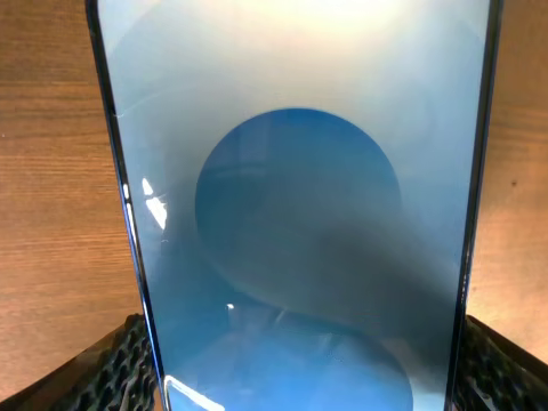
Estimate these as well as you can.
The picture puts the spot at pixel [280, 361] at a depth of 8.9 cm.
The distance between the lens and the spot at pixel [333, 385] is 9.0 cm.
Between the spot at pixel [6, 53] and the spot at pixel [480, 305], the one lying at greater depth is the spot at pixel [480, 305].
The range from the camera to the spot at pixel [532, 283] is 36.4 cm.
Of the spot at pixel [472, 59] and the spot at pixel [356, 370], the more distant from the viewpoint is the spot at pixel [356, 370].
